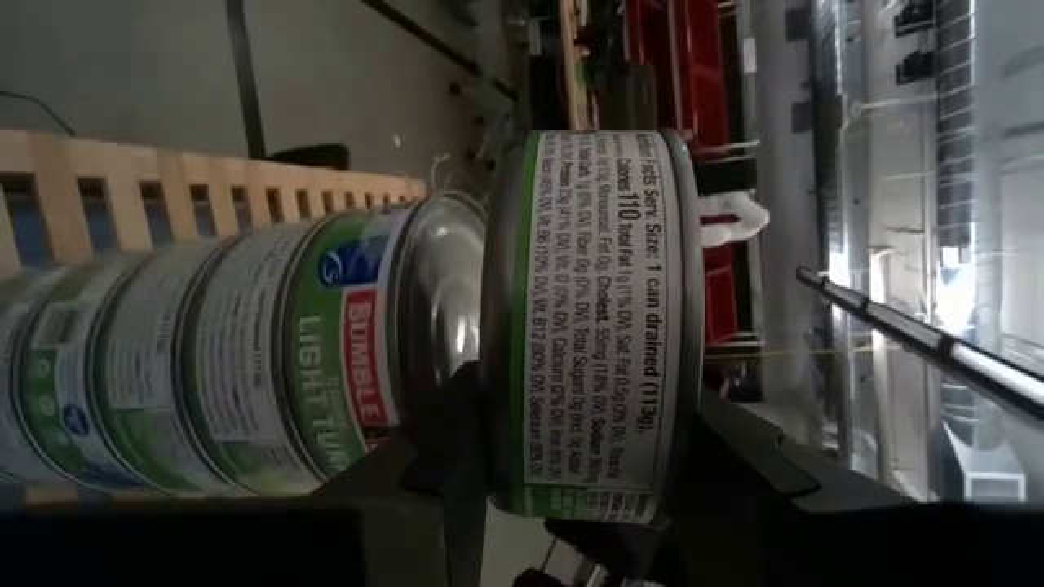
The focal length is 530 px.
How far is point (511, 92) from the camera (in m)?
3.743
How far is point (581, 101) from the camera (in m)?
2.737
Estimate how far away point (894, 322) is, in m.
3.162
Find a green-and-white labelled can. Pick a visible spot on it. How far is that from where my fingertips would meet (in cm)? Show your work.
Where the fingertips would meet: pixel (574, 390), depth ≈ 11.0 cm
Green-and-white labelled can: pixel (59, 357), depth ≈ 14.4 cm
Forward = object depth - fingertip depth = 14.4 - 11.0 = 3.4 cm
Right of the fingertips ≈ -13.8 cm
Down from the fingertips ≈ -0.3 cm
Total distance = √(forward² + right² + down²) = √(3.4² + (-13.8)² + (-0.3)²) = 14.2 cm
